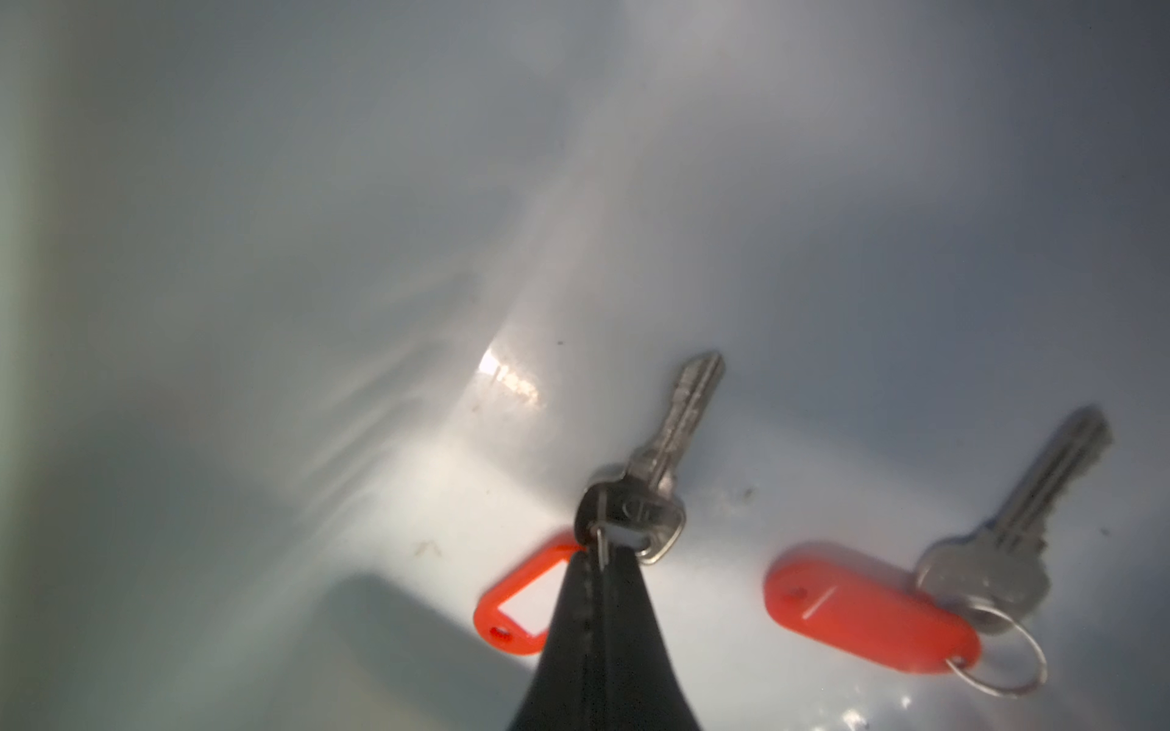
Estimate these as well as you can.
Question: Trading the positions of the red-tagged key at (x=822, y=600) and the silver metal key at (x=640, y=504), which of them, the red-tagged key at (x=822, y=600) or the silver metal key at (x=640, y=504), moves to the left?
Answer: the red-tagged key

Question: When the silver metal key at (x=640, y=504) is pulled away from the red-tagged key at (x=822, y=600), which side of the silver metal key at (x=640, y=504) goes last, right or left?
Answer: right

